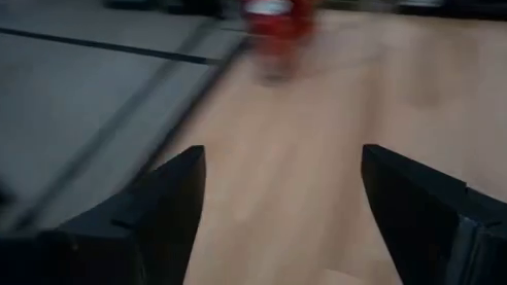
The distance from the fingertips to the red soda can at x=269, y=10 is 429 millimetres.
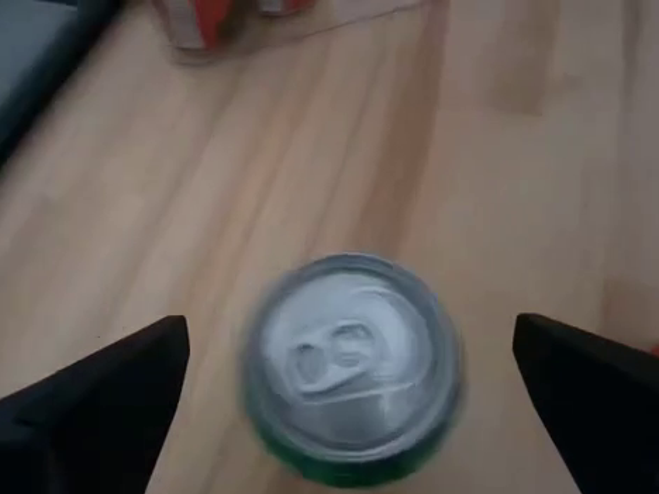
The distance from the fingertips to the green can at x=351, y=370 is 11 millimetres.
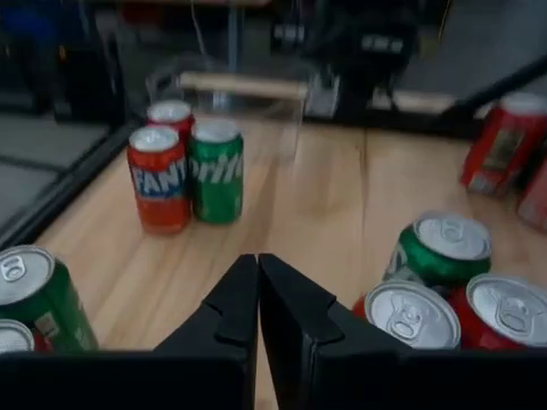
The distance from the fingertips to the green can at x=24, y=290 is 200 millimetres.
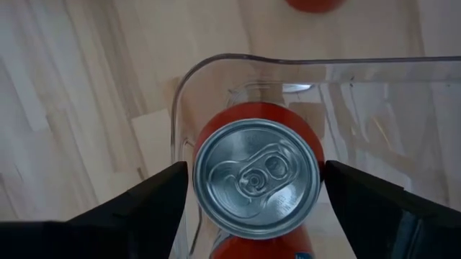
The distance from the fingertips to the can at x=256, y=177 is 11 millimetres.
